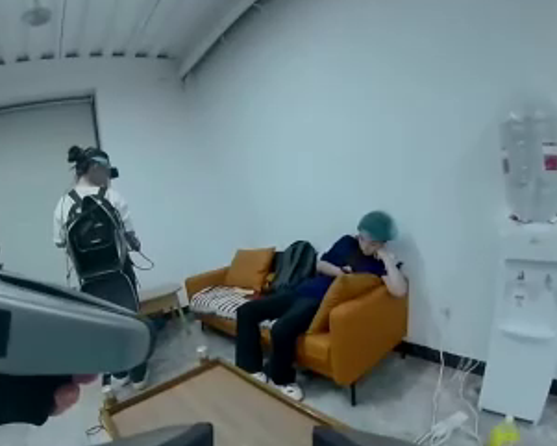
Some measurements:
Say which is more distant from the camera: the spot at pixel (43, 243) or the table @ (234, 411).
the spot at pixel (43, 243)
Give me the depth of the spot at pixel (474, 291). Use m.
~1.26 metres
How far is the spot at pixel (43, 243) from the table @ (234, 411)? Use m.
~2.92 metres
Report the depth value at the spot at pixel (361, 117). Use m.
~1.67 metres
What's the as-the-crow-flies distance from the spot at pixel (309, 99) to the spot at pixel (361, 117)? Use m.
~0.44 metres
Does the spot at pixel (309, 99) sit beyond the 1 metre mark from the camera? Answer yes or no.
yes
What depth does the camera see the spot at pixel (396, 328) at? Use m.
~1.47 metres
